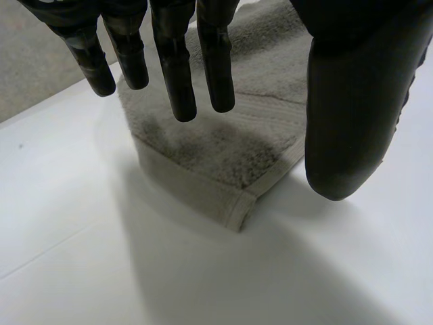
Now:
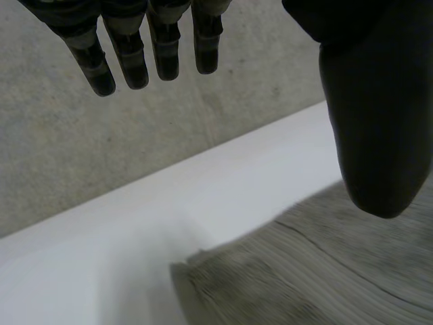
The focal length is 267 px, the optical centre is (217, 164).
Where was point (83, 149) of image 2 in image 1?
[54, 36]
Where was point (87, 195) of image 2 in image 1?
[68, 80]
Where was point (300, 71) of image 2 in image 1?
out of view
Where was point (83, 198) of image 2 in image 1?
[65, 84]
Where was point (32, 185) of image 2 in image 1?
[16, 73]
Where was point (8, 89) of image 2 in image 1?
out of view
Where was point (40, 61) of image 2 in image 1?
out of view
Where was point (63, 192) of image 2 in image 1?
[46, 78]
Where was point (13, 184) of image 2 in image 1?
out of view
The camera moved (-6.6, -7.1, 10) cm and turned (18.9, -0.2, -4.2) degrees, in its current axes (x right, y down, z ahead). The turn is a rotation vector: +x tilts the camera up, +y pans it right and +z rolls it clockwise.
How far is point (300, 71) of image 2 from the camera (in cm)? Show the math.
In image 1: out of view, so can't triangulate
Estimated depth ~ 70.7 cm
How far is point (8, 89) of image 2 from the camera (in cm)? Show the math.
In image 1: out of view, so can't triangulate
Estimated depth ~ 44.3 cm
